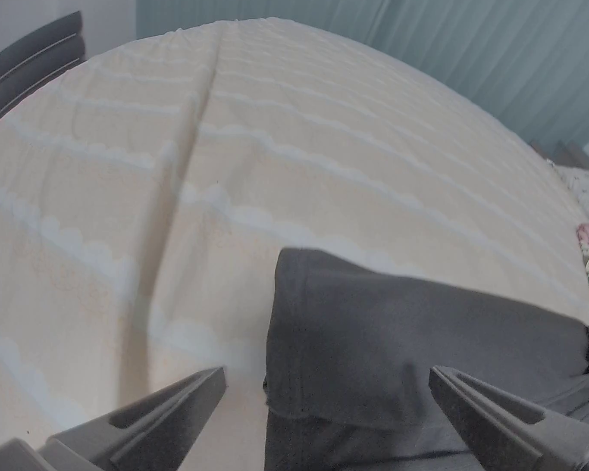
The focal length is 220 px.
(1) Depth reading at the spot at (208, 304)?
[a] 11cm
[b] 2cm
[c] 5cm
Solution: [a] 11cm
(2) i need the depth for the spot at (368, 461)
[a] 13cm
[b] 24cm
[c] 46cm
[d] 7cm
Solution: [d] 7cm
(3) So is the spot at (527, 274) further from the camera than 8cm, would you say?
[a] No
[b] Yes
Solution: [b] Yes
